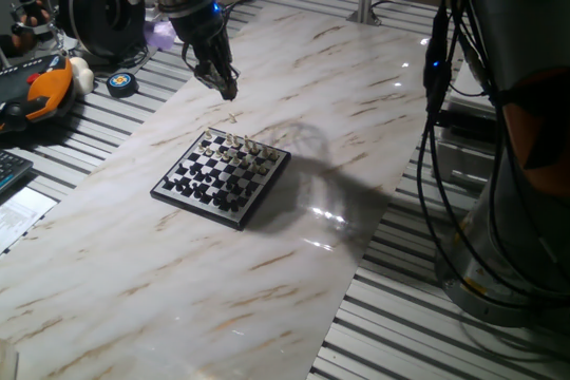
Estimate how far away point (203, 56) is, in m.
0.739
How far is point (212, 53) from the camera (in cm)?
75.5
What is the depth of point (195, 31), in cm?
71.2
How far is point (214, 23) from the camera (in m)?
0.718
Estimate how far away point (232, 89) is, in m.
0.837
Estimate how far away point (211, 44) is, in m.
0.753
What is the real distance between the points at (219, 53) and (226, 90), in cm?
7.0
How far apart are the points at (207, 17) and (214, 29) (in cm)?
2.1
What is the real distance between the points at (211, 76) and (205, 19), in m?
0.084
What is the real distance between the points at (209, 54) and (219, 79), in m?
0.043
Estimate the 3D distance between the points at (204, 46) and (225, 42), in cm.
8.7
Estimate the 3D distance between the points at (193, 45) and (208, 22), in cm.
4.3
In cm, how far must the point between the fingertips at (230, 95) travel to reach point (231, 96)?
1.5
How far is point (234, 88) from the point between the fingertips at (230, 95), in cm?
1.5
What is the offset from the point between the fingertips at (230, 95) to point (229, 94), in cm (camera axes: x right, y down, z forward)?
0.1, 0.2, -2.0
